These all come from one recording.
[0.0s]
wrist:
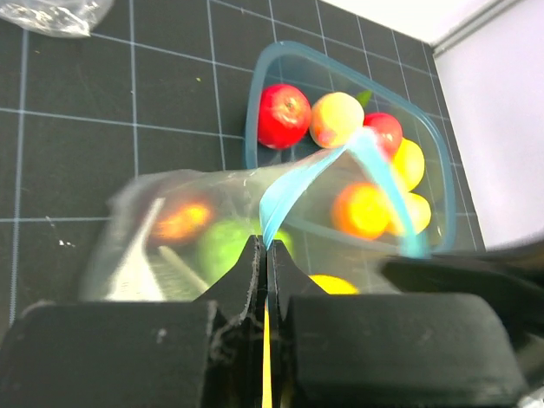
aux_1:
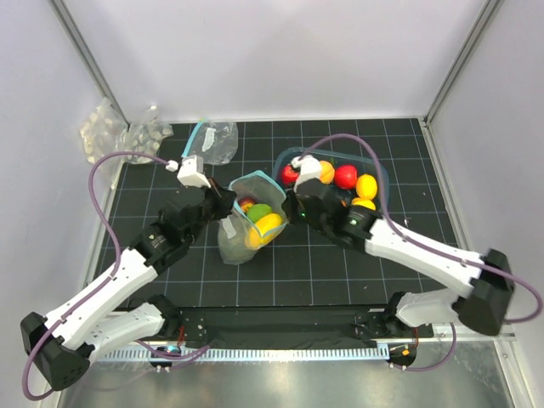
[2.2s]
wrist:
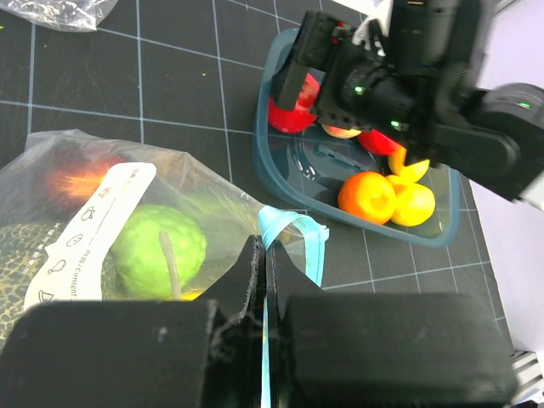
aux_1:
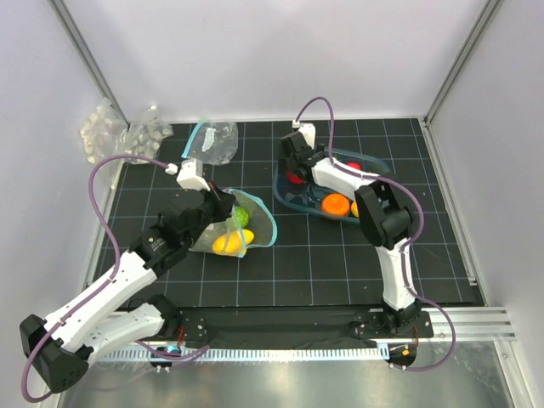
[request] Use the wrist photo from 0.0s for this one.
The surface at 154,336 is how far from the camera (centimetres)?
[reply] 3.2
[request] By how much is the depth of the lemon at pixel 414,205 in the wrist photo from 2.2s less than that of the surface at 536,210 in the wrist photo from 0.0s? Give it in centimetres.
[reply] 15.7
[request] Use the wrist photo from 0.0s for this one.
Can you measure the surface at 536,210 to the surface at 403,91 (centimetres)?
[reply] 34.8
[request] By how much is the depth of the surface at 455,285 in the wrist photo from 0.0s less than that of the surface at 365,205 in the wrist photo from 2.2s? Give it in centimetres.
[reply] 23.8
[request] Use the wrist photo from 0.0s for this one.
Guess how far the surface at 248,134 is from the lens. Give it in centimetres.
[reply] 35.7
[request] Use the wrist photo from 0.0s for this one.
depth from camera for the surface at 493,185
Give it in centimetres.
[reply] 72.0
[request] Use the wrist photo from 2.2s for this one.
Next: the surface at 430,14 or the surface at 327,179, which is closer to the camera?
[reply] surface at 430,14
